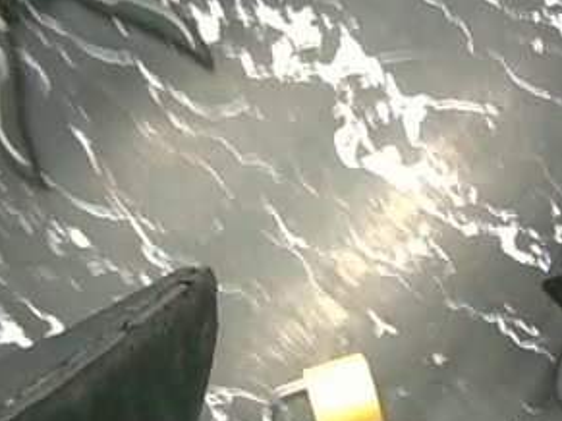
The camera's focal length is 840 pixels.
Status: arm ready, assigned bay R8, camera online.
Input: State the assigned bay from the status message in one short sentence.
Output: The assigned bay is R8.
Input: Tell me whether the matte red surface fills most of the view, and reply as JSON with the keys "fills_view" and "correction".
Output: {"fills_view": true, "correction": "The surface is shiny and grey, not matte red."}
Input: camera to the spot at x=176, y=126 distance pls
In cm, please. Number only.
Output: 47.5
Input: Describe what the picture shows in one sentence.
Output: A yellow padlock-like object lies at the bottom of a shiny, rippled grey surface, with a dark pointed finger at the lower left and curved dark shapes at the upper left.
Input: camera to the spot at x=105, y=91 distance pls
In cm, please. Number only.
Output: 48.6
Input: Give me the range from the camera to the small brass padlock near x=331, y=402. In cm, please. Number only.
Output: 41.2
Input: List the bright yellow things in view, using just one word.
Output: Padlock
